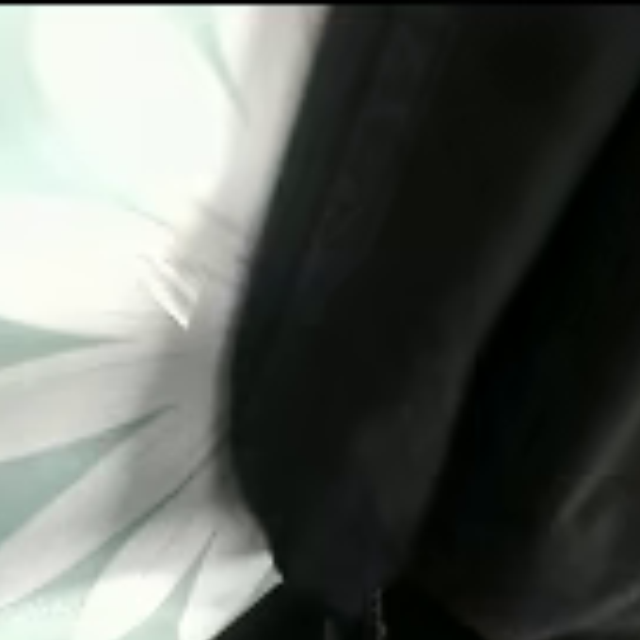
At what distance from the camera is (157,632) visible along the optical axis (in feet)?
0.541

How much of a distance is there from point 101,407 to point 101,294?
16 millimetres

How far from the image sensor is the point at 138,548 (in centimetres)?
15.1

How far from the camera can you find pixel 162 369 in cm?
13.5

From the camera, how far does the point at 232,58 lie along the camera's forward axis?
116 millimetres

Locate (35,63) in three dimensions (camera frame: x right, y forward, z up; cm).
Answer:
(-2.5, 10.4, 2.3)

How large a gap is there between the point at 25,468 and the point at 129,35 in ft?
0.170

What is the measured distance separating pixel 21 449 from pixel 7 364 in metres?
0.013

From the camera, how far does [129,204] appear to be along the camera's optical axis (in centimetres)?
11.8

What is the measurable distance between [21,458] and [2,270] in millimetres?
26

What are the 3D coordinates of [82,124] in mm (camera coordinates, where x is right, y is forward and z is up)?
(-23, 110, 18)

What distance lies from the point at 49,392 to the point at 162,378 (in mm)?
14

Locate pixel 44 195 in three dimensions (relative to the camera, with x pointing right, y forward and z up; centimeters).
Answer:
(-2.7, 11.2, 1.2)

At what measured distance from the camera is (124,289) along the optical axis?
0.408 ft

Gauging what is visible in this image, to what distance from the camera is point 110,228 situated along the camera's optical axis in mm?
119

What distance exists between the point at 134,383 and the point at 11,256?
0.025 metres

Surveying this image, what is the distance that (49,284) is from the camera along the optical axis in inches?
4.66

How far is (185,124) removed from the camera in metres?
0.117
